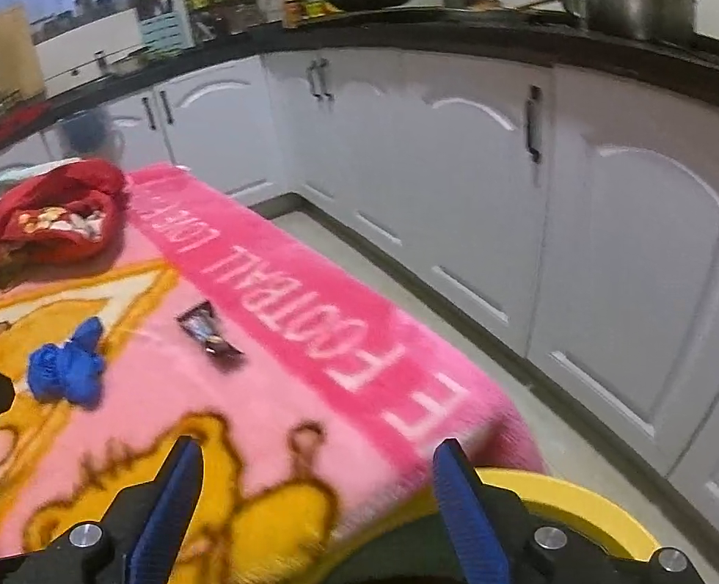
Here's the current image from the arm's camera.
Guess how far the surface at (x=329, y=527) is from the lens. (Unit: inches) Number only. 8.3
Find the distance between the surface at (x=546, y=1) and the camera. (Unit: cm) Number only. 63.9
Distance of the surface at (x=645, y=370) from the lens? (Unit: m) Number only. 0.615
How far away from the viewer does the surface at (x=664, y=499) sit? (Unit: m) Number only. 0.653
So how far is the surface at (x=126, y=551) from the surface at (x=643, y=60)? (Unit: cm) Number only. 63.5
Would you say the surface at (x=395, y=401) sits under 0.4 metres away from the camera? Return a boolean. True
